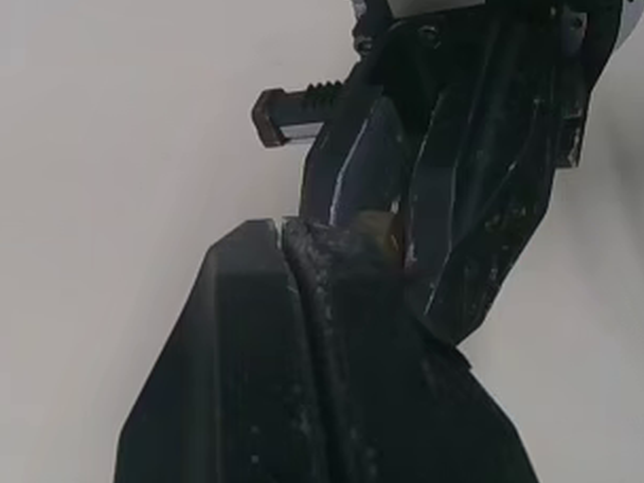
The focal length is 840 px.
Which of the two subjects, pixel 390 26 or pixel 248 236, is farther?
pixel 390 26

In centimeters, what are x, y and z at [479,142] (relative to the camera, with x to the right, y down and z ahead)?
(2.4, -1.5, 13.1)

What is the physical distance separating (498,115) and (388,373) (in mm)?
76

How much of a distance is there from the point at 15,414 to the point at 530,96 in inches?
6.79

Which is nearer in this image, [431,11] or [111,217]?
[431,11]

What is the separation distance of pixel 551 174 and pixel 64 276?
18.8cm

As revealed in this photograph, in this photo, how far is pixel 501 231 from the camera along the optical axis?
0.126 metres

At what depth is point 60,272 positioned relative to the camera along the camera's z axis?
279 mm

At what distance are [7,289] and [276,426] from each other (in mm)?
232

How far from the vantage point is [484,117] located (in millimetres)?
134

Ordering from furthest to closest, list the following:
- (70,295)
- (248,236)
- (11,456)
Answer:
(70,295) > (11,456) > (248,236)

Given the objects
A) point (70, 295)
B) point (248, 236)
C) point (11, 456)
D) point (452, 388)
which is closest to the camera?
point (452, 388)

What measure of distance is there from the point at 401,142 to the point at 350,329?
0.077m

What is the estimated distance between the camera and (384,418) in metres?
0.065

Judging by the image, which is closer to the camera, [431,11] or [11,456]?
[431,11]

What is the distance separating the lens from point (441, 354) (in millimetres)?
74

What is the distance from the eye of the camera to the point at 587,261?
11.58 inches

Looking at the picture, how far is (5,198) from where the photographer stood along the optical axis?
308mm

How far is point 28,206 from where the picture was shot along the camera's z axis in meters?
0.304

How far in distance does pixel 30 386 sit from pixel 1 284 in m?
0.047

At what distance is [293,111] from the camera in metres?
0.188

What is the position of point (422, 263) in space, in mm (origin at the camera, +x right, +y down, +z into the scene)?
(14, 3, 119)

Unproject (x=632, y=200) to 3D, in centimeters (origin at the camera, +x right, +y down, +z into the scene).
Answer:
(11.2, -1.6, 32.0)
